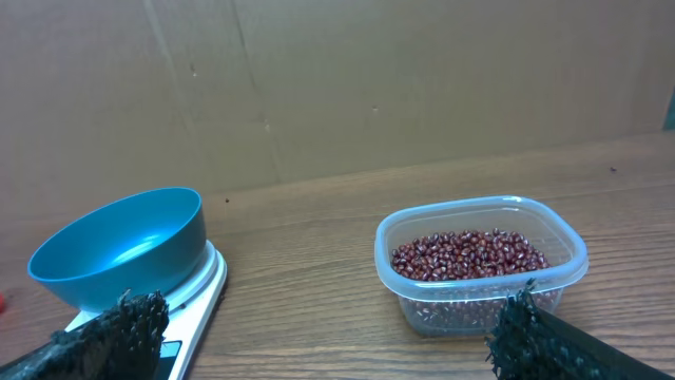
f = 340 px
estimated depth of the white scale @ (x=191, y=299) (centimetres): 35.4
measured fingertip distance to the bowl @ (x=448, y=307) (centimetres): 18.9
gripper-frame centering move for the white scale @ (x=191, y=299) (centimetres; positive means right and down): (-15.0, 18.0)
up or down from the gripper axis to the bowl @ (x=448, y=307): down
